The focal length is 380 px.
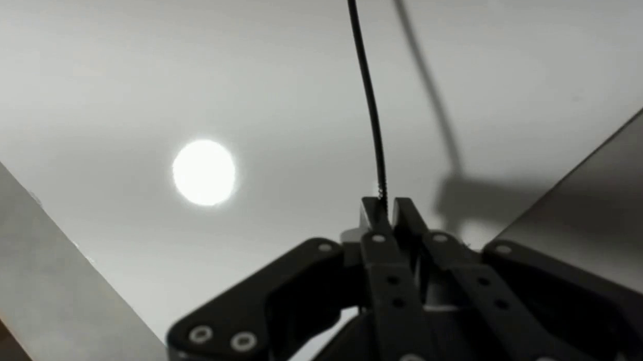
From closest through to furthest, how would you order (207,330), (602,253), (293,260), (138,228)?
1. (207,330)
2. (293,260)
3. (602,253)
4. (138,228)

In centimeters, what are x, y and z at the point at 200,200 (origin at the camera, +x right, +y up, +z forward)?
(-8.1, -1.4, 25.5)

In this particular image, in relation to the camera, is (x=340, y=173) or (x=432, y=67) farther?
(x=340, y=173)

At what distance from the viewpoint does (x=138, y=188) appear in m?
0.269

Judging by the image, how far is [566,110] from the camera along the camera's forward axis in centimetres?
18.5

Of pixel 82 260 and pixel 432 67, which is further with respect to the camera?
pixel 82 260

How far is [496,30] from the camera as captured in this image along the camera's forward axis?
19.0 cm

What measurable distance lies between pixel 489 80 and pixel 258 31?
5.24 inches

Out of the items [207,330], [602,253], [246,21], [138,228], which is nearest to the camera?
[207,330]

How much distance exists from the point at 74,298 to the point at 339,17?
29.1 centimetres

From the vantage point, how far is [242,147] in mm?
240

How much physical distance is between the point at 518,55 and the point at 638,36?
49mm

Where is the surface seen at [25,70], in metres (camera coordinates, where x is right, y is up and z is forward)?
(-0.222, 0.083, 0.286)

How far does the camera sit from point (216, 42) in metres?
0.237

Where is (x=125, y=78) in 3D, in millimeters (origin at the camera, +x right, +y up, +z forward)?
(-134, 70, 261)

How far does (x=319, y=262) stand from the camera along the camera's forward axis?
112mm

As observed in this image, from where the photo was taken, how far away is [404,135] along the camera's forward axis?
21.0cm

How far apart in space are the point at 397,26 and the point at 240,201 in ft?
0.460

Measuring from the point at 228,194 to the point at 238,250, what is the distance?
3.8cm

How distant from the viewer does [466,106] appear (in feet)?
0.651

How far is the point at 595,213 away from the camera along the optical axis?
189 mm

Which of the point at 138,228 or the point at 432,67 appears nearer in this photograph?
the point at 432,67

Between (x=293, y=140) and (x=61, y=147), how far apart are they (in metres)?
0.187
